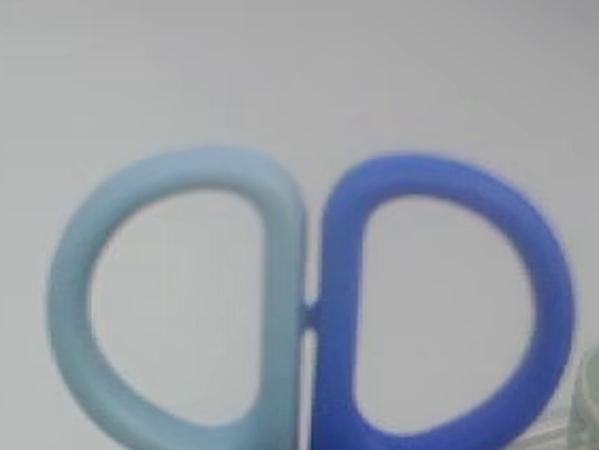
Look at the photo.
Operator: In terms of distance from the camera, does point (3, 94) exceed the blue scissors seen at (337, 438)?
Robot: yes
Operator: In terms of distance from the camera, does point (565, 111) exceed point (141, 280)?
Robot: yes
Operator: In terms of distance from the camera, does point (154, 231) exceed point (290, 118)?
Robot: no
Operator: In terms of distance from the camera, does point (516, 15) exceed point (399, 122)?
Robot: yes
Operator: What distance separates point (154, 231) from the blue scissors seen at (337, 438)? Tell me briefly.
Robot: Around 42.0 cm.
